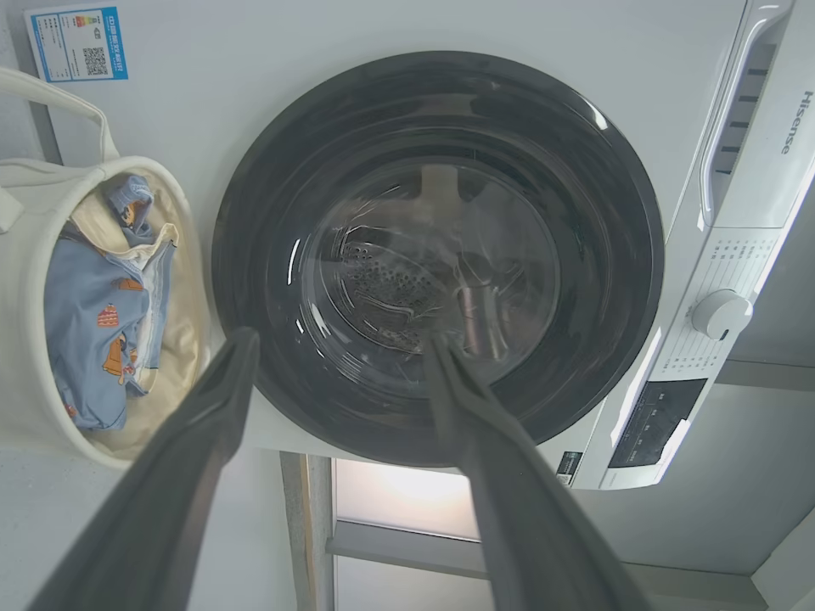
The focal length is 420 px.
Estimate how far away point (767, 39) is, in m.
0.345
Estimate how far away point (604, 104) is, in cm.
38.6
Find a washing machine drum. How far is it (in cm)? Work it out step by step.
Location: (439, 210)
Edge pixels: (218, 306), (656, 205)
Span in the image = √((656 - 218)² + (306 - 205)²) = 449 px
Real span ≈ 47.2 cm
Depth = focal length · real span / span in the image = 420 · 47.2 / 449 = 44.2 cm
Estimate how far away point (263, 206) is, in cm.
45.3
